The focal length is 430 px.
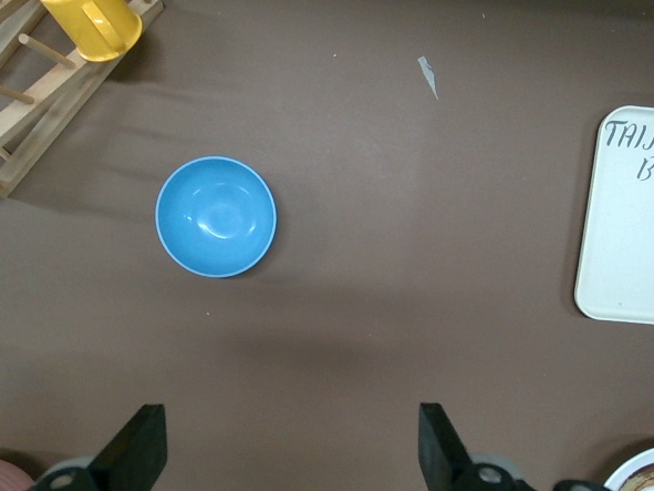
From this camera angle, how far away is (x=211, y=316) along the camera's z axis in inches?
21.30

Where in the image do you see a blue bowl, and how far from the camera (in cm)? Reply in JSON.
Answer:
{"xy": [216, 217], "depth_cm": 51.6}

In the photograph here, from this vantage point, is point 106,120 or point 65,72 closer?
point 65,72

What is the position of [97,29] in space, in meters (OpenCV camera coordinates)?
(-0.224, -0.211, 0.414)

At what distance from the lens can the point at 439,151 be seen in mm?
531

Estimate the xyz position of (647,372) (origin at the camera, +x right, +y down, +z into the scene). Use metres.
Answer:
(0.422, 0.168, 0.563)

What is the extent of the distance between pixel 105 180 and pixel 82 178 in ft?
0.095

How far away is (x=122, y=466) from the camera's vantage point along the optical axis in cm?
11.6

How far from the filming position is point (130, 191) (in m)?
0.525

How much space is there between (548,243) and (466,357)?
0.586 ft

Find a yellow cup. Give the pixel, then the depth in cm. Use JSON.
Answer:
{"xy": [89, 18], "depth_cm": 40.4}

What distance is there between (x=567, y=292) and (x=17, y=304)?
703 millimetres

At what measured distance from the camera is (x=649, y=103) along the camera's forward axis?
0.533 meters

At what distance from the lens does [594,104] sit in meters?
0.532

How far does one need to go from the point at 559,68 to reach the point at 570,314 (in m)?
0.308

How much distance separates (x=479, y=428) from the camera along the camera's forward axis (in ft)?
1.848

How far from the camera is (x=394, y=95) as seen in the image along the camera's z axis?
0.524m
